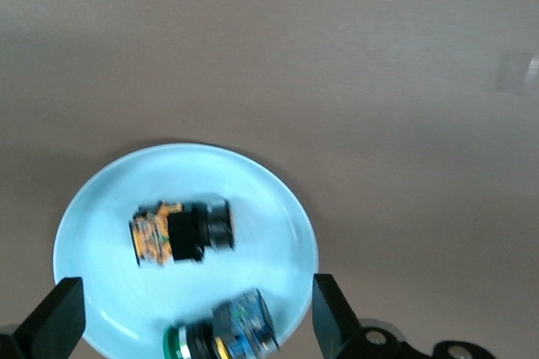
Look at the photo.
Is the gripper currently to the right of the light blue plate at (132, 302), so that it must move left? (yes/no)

yes

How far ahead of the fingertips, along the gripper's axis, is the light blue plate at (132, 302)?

0.124 m or so.

